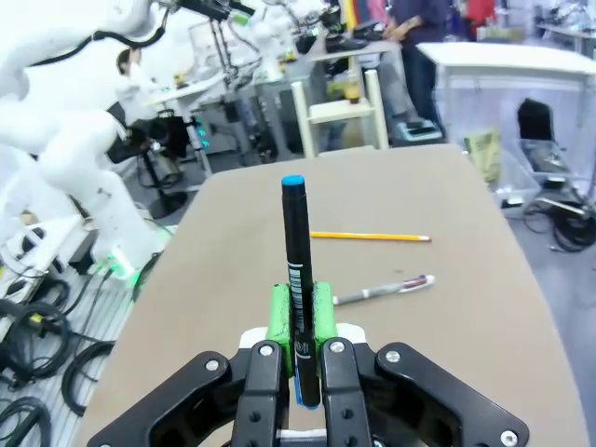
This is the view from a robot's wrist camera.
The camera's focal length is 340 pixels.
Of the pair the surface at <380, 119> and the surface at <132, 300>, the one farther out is the surface at <380, 119>.
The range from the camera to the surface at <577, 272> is 1.27 m.
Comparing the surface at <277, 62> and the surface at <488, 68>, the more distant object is the surface at <277, 62>.
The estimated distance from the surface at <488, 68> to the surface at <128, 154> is 2.36 m.
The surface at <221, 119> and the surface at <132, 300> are 2.16 m apart.
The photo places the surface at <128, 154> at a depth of 2.22 m.
